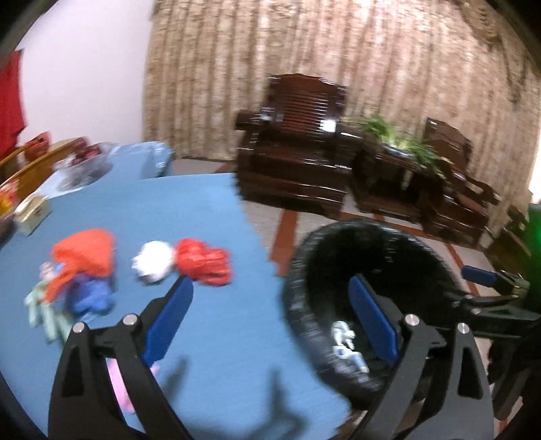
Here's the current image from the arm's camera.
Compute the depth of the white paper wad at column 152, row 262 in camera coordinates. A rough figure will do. ~0.25m.
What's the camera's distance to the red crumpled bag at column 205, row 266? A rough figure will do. ~0.27m.
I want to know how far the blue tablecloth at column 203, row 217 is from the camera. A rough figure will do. ~0.40m.
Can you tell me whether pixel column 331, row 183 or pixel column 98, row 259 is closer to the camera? Pixel column 98, row 259.
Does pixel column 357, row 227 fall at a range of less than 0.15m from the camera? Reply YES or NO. NO.
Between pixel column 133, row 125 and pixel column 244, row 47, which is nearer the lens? Pixel column 244, row 47.
